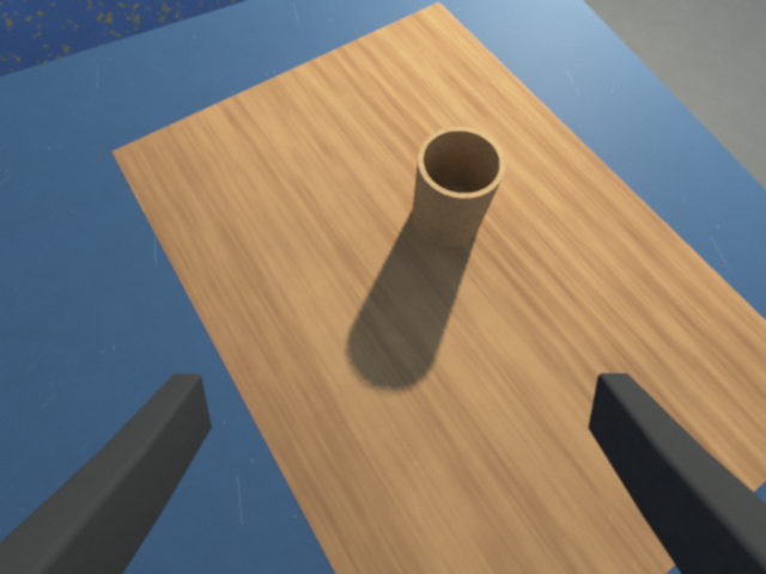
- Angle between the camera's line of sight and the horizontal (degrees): 68°
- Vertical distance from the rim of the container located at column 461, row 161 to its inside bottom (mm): 55 mm
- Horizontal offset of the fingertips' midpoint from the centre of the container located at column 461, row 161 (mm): 161 mm
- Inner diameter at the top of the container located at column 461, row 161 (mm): 46 mm
